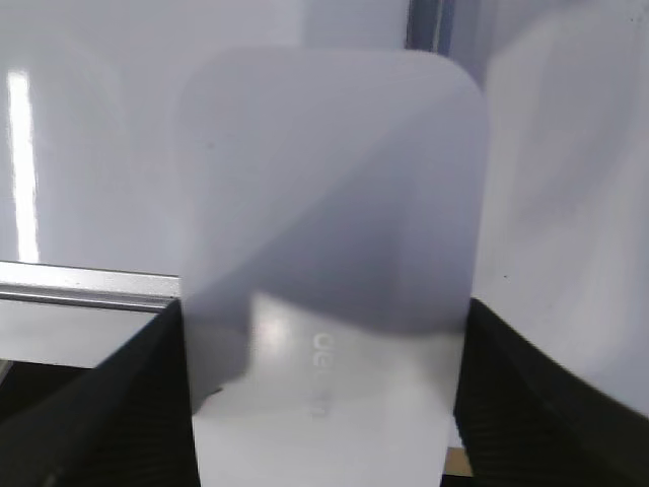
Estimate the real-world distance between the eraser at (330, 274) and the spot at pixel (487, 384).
Roughly 1.4 inches.
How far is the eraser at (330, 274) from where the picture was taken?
Roughly 4.1 inches.
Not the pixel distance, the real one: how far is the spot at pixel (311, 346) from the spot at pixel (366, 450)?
Roughly 1.2 inches.
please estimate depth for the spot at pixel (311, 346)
Roughly 4.3 inches.
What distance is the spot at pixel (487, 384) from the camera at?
Roughly 3.8 inches.
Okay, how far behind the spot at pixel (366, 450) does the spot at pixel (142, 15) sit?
Roughly 3.5 inches.
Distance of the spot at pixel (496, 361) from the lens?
Roughly 3.6 inches.
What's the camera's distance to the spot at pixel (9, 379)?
Roughly 10.1 inches.
